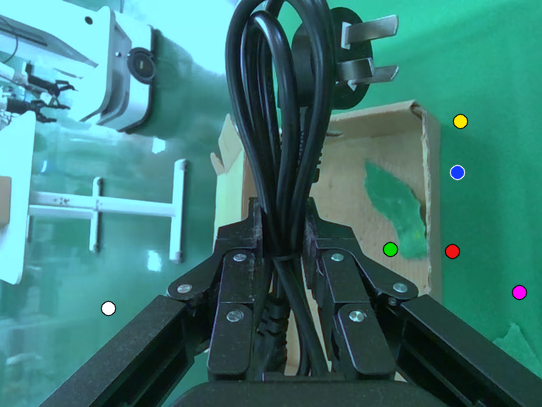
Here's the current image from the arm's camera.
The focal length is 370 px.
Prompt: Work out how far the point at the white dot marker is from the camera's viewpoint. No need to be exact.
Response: About 196 centimeters

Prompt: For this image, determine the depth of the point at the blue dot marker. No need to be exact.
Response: About 29 centimeters

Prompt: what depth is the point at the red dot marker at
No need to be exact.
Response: About 29 centimeters

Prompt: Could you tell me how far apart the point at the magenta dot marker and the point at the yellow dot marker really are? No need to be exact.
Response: About 13 centimeters

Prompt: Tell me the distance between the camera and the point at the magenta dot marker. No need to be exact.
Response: About 26 centimeters

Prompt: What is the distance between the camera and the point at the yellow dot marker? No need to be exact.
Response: About 29 centimeters

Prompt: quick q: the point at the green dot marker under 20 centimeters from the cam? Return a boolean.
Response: False

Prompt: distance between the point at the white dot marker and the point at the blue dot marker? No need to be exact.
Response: About 205 centimeters

